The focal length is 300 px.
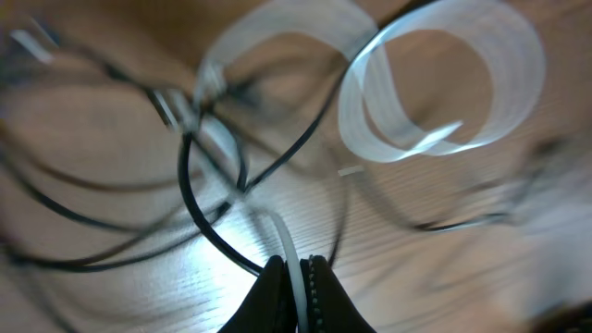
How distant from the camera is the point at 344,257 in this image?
25.2 centimetres

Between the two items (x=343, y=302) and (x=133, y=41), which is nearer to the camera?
(x=343, y=302)

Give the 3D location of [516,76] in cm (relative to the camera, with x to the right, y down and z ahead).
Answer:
(19.4, -8.1, 26.5)

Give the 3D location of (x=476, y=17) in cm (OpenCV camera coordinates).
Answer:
(14.2, -11.9, 23.6)

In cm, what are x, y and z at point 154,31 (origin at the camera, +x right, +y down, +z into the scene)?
(-8.2, -7.6, 16.9)

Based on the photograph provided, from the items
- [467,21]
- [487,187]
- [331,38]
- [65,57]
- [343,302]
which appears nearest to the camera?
[343,302]

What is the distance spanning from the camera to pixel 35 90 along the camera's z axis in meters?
0.158

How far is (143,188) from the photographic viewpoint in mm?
187

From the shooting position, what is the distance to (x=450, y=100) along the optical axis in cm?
24.8

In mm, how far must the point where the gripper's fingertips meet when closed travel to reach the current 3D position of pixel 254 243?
132

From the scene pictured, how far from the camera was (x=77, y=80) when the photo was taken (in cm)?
16.3

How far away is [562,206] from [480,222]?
0.122m

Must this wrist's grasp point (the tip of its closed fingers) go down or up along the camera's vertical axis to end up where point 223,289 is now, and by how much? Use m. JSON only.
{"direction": "down", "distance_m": 0.058}

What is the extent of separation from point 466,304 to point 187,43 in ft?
1.187

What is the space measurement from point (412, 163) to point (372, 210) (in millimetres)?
52

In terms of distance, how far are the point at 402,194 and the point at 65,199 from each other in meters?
0.240

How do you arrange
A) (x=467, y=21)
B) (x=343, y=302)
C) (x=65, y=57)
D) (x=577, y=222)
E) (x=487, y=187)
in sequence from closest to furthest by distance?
(x=343, y=302), (x=65, y=57), (x=467, y=21), (x=487, y=187), (x=577, y=222)

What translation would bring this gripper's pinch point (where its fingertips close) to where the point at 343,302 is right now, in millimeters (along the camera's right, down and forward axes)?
(11, -4, -29)

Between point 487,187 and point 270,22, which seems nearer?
point 270,22

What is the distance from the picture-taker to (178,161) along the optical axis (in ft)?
0.623

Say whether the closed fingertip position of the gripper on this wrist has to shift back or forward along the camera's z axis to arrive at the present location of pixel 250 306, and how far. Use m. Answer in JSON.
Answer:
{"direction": "back", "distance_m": 0.031}

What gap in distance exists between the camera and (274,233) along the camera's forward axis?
8.85 inches

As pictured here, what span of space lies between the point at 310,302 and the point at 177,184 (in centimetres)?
14.5

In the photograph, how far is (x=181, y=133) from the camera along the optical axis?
18.7 centimetres

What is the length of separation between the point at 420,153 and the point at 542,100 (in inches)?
5.66

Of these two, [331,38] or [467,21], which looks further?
[467,21]

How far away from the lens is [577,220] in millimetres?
349
